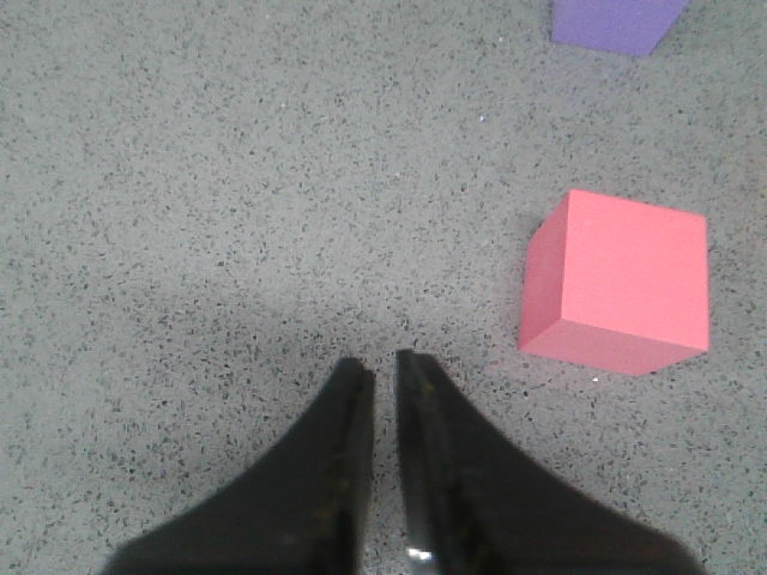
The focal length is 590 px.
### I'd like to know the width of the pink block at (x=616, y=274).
8.1 centimetres.

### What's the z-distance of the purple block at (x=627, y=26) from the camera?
34.5 centimetres.

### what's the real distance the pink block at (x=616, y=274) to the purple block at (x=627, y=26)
18.1 centimetres.

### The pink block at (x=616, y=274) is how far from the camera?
24.3 centimetres.

